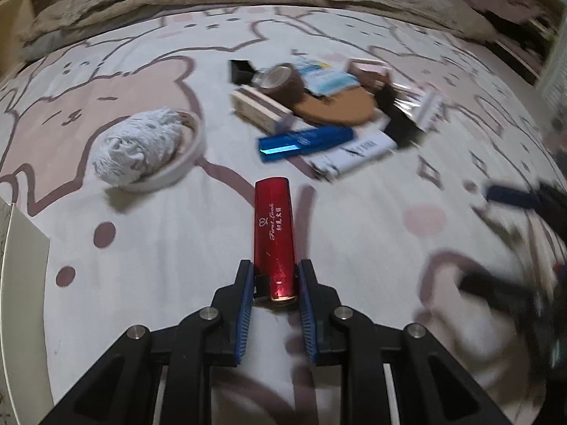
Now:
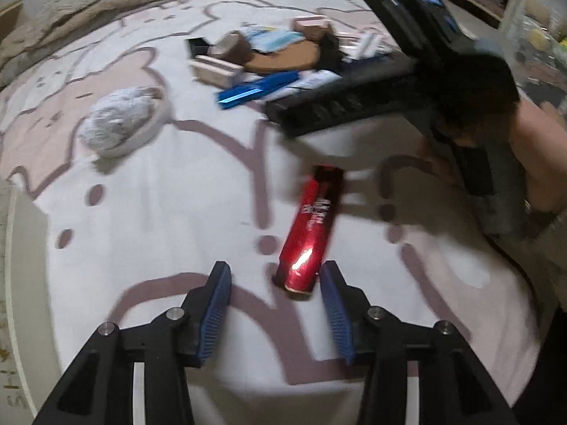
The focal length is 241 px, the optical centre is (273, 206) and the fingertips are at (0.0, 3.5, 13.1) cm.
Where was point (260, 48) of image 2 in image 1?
[312, 88]
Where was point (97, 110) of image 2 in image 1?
[117, 138]
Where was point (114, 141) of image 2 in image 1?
[132, 177]
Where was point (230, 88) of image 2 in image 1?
[274, 135]
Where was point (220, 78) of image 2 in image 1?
[265, 119]
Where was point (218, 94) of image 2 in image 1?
[261, 140]
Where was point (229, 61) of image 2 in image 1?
[277, 100]
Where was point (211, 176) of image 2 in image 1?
[242, 250]
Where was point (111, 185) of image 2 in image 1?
[124, 229]
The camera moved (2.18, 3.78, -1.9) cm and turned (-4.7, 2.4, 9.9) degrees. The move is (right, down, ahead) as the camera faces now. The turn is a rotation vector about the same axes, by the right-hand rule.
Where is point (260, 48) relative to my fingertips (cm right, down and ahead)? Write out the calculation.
Same point in image 1: (312, 88)
Lens distortion: too large to triangulate
Depth ≈ 22.3 cm
Right of the camera ≈ -1.4 cm
Down from the camera ≈ -17.4 cm
From the fingertips = (right, down, depth) - fingertips = (-1.4, -17.4, 22.3) - (0.0, 3.5, 13.1) = (-1.4, -20.9, 9.2) cm
Would the fingertips close on that exact spot? no
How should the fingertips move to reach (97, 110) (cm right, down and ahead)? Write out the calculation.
Same point in image 1: (117, 138)
Lens distortion: too large to triangulate
Depth ≈ 14.0 cm
Right of the camera ≈ -13.7 cm
Down from the camera ≈ -7.5 cm
From the fingertips = (right, down, depth) - fingertips = (-13.7, -7.5, 14.0) - (0.0, 3.5, 13.1) = (-13.7, -11.0, 0.9) cm
Would the fingertips close on that exact spot? no
